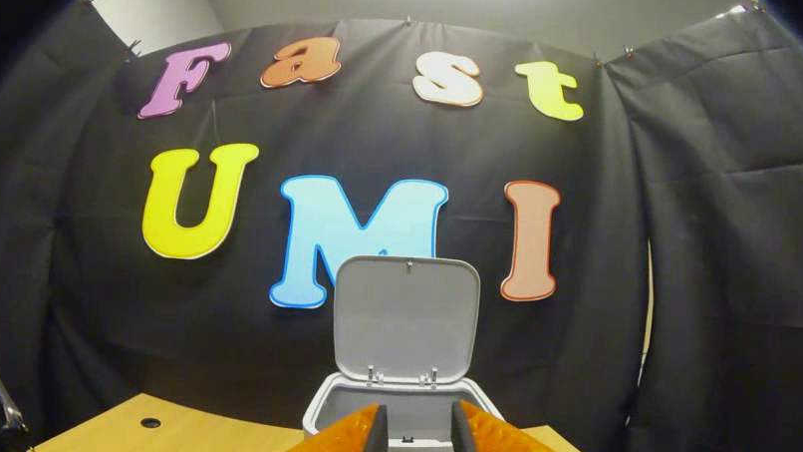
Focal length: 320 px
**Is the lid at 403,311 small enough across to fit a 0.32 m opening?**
yes

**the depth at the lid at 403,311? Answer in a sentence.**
The range from the camera to the lid at 403,311 is 41.1 cm.

